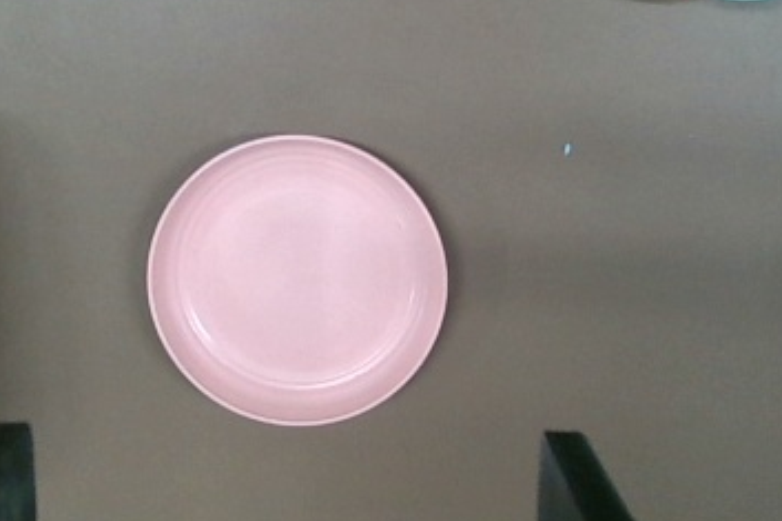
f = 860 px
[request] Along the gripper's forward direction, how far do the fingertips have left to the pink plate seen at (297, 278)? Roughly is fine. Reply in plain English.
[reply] 418 millimetres along the approach axis.
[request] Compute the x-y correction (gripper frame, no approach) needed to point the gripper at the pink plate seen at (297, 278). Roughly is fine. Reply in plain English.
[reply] Go 20 millimetres to the left and 59 millimetres down.
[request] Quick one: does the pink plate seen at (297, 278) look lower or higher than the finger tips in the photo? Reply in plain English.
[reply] In the photo, the pink plate seen at (297, 278) appears higher than the finger tips.
